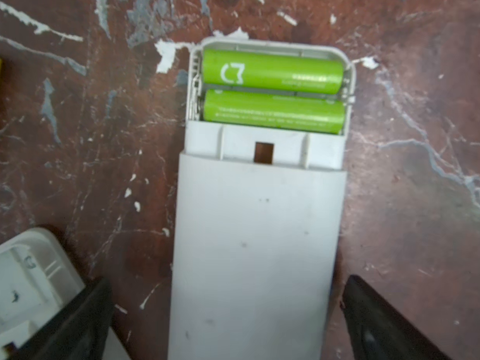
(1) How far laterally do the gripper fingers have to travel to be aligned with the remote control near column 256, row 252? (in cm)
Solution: Right: 0.9 cm
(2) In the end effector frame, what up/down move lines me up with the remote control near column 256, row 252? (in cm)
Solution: Up: 2.2 cm
